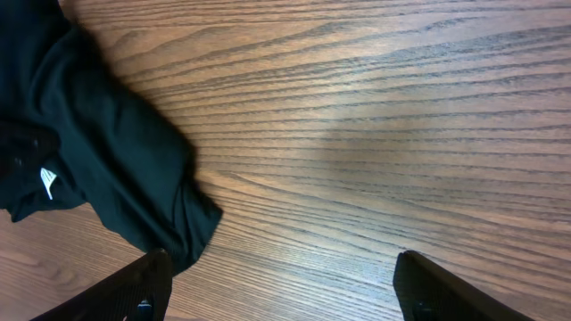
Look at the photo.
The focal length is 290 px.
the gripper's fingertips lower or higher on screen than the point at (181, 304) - higher
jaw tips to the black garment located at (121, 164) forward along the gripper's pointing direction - 0.160 metres
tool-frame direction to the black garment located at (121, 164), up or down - down
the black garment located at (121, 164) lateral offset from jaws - 0.145 metres to the left
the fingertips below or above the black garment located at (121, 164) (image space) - below
